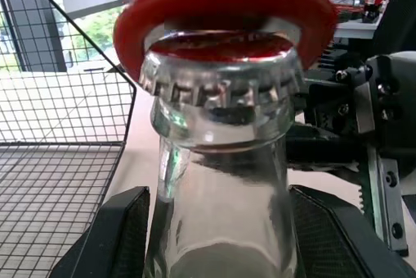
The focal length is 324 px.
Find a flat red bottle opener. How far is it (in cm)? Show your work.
Pixel: (224, 10)
Endpoints: (113, 32), (337, 16)
Apparent size = √((337 − 113)² + (32 − 16)²) = 225 px
Physical size ≈ 4.5 cm
Depth = focal length × physical size / apparent size = 324 × 4.5 / 225 = 6.5 cm
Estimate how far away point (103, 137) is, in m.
0.39
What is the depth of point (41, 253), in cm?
24.6
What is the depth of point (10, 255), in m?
0.25
